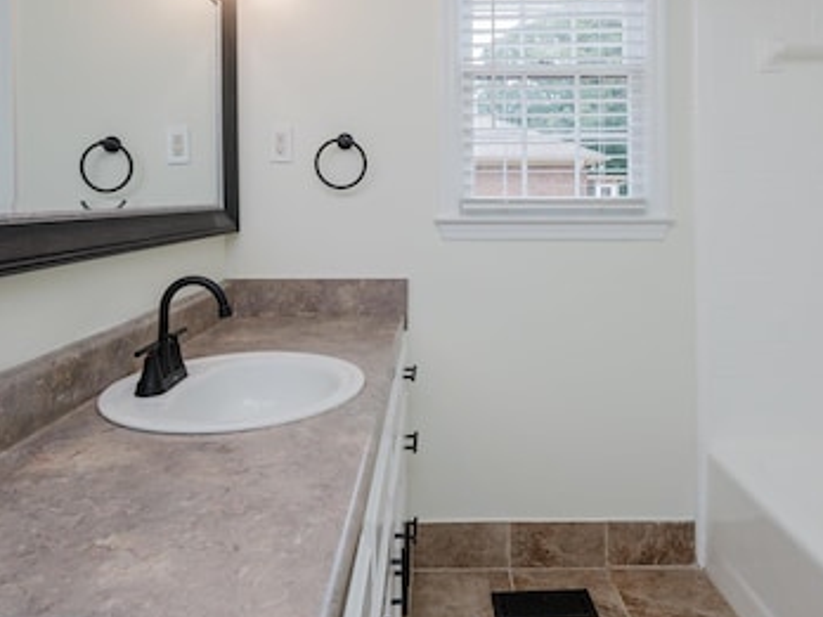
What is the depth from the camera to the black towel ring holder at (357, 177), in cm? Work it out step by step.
Edges: (343, 132), (343, 191)
Actual size parallel to the image plane ≈ 19.8 cm
Size in pixels = 191 - 132 = 59 px
Focal length ≈ 590 px
Distance = focal length * actual size / size in pixels = 590 * 19.8 / 59 = 198.0 cm
